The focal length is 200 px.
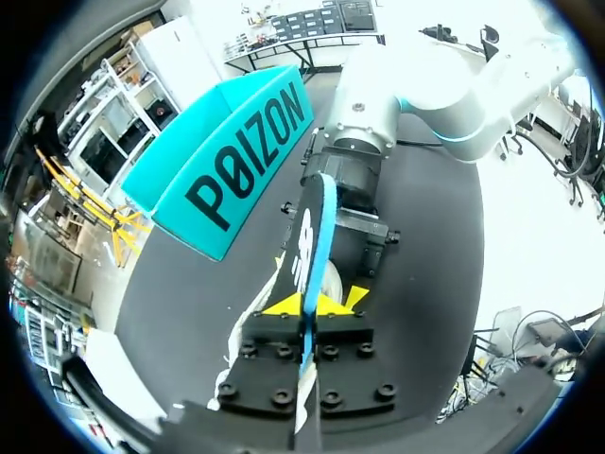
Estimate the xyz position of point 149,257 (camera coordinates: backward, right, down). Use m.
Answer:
(-0.383, -0.392, 0.088)

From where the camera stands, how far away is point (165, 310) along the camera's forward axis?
29.9 centimetres

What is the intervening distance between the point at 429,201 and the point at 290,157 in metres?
0.283

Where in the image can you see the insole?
(319, 217)

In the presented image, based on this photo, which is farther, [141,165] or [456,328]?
[141,165]

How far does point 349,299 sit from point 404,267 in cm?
9.5

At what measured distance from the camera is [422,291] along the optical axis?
218 mm

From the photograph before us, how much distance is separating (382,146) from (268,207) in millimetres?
219

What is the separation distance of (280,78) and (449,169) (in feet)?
1.192

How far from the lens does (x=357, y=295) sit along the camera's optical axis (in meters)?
0.203

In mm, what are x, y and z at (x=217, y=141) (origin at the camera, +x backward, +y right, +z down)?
(-249, -126, -116)

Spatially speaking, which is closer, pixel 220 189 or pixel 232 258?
pixel 220 189

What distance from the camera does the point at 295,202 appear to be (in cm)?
34.0

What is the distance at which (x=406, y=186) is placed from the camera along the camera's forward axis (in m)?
0.301

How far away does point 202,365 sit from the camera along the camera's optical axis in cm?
23.2

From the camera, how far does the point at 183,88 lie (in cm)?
202.4

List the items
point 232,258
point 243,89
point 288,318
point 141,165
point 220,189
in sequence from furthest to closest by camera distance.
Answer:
point 243,89 → point 141,165 → point 232,258 → point 220,189 → point 288,318

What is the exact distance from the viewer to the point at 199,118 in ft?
1.473
